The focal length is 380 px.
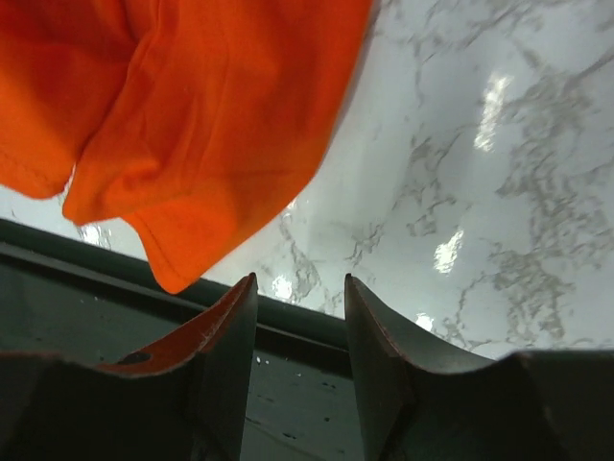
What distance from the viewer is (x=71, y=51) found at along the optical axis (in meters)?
0.138

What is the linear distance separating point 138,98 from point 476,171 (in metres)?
0.134

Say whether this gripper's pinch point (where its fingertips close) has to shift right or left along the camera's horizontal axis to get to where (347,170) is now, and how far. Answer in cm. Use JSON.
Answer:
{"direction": "right", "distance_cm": 2.0}

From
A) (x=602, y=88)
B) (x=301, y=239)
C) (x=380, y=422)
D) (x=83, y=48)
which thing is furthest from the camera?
(x=301, y=239)

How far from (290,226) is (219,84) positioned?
0.232 ft

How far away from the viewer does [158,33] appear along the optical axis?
14.2cm

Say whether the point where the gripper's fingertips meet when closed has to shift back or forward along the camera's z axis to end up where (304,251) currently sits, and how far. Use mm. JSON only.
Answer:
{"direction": "forward", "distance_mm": 34}

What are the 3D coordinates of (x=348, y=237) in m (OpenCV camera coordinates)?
(0.020, 0.003, 0.172)

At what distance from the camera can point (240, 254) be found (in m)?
0.196

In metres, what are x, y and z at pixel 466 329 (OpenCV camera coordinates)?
(0.075, 0.046, 0.173)

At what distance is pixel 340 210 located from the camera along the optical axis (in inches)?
6.59

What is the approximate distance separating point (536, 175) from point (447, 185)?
3.1 cm

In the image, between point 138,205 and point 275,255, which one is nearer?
point 138,205

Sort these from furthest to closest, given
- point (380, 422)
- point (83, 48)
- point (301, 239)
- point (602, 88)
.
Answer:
point (301, 239), point (83, 48), point (602, 88), point (380, 422)

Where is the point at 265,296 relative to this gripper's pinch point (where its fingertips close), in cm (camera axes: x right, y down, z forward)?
(-2.0, 1.5, 5.5)

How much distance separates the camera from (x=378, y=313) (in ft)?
0.336

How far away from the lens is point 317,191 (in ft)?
0.548

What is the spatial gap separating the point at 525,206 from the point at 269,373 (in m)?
0.165

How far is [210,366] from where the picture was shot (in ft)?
0.243

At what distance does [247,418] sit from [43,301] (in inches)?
6.65

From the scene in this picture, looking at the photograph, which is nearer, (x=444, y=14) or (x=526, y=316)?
(x=444, y=14)

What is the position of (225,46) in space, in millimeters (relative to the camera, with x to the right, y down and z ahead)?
(-28, -65, 131)

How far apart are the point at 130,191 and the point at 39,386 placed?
126 millimetres

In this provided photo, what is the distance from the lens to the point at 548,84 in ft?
0.405

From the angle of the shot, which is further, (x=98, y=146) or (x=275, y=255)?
(x=275, y=255)

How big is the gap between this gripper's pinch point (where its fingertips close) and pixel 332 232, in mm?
35

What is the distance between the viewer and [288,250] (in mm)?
185
